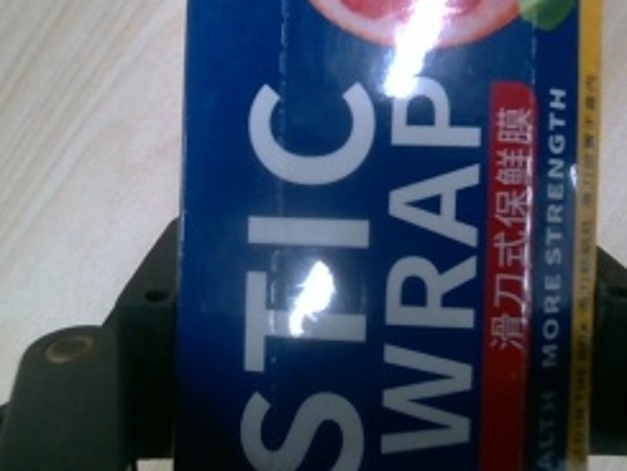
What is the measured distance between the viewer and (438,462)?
61 mm

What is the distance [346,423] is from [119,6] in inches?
5.96

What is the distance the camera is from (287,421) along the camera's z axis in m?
0.06

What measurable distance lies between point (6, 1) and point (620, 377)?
18.3 centimetres

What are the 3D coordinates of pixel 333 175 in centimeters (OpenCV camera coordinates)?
(0.2, -0.6, 5.8)

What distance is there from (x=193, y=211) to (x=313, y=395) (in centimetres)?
2.4

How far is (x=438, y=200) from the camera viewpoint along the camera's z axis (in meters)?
0.06

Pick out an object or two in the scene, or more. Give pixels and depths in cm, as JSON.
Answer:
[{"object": "box", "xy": [382, 223], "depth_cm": 5.9}]

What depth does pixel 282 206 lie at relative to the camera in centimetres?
5.9

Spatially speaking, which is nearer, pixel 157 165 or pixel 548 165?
pixel 548 165

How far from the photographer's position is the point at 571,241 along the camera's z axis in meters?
0.06

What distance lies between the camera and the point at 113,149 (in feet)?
0.56

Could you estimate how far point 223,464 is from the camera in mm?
65

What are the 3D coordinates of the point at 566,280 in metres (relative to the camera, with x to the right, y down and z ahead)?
(0.027, 0.005, 0.059)

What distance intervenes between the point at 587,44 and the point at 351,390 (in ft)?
0.15

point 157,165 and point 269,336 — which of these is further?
point 157,165

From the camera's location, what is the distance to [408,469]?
6.2cm
